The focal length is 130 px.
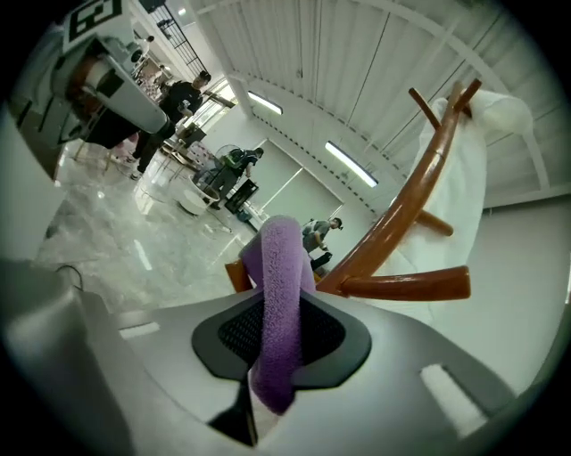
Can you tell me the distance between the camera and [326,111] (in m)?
1.901

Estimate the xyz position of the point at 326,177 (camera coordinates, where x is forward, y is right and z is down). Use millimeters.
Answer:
(3718, 1175, -1335)

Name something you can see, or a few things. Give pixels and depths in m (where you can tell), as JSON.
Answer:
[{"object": "pole", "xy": [406, 218], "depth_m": 0.112}, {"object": "cloth", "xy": [280, 307]}]

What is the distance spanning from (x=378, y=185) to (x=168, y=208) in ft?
12.103

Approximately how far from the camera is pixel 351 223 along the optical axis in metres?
3.588

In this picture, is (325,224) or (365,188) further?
(365,188)

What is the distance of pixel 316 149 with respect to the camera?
10.519 feet

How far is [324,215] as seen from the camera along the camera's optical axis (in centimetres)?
382.4

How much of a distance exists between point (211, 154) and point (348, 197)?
444.3cm

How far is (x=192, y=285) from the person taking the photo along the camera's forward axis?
1005mm

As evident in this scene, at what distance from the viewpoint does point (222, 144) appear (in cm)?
408.1

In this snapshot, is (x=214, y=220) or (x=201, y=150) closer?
(x=214, y=220)

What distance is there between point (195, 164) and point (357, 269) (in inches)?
188.51

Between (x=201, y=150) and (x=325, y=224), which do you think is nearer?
(x=325, y=224)

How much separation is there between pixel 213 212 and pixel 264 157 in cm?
249.1

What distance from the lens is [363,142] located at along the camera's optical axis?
1827mm

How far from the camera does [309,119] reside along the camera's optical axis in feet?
7.840

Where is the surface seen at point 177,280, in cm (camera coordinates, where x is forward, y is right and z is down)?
(90.4, -91.7, 48.8)
